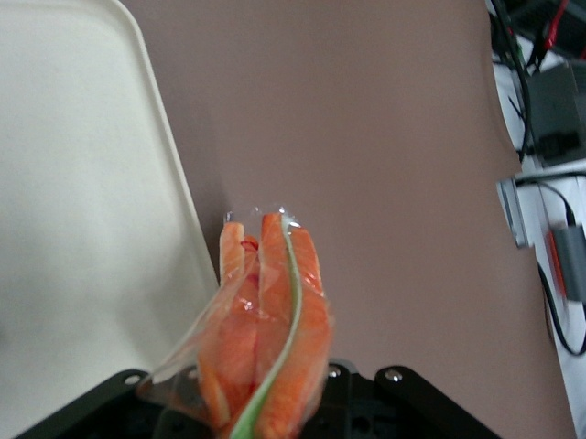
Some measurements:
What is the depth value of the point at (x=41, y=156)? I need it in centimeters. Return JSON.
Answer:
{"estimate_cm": 18.9}
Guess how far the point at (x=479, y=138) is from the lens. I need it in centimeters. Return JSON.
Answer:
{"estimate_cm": 39.3}
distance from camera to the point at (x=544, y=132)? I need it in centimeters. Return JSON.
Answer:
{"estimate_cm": 43.8}
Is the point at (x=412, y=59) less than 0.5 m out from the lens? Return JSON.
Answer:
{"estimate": true}
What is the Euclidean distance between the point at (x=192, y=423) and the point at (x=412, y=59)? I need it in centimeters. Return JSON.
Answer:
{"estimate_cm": 37.1}
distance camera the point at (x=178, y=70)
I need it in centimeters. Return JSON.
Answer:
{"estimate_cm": 23.4}
